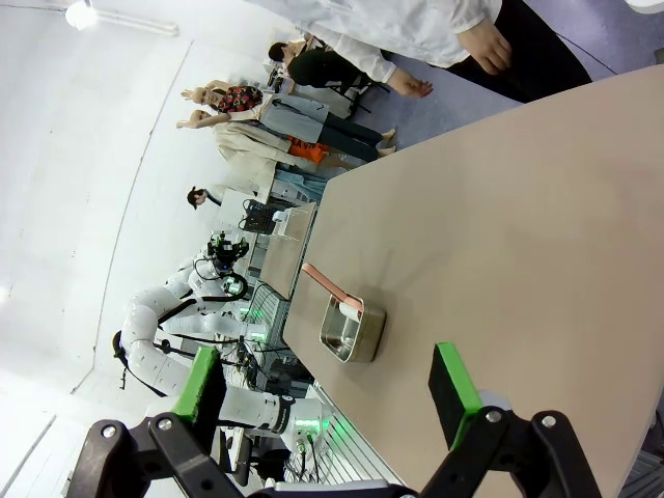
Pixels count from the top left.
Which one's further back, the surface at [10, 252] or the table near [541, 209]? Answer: the surface at [10, 252]
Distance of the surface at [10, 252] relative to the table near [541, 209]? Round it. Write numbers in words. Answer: two hundred thirty-two inches
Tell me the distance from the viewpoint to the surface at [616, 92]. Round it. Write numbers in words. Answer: thirteen inches
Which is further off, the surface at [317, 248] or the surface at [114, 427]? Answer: the surface at [317, 248]
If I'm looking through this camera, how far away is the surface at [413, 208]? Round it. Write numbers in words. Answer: twenty-nine inches
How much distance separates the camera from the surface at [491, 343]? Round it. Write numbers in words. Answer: seventeen inches
